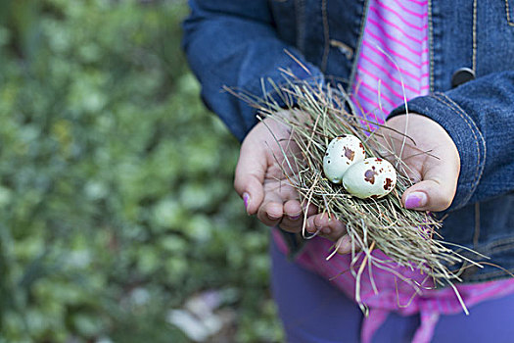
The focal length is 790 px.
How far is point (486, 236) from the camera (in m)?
0.53
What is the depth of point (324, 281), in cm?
57.6
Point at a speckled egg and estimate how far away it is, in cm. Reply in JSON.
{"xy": [370, 178], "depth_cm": 46.6}
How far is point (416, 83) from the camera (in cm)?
50.7
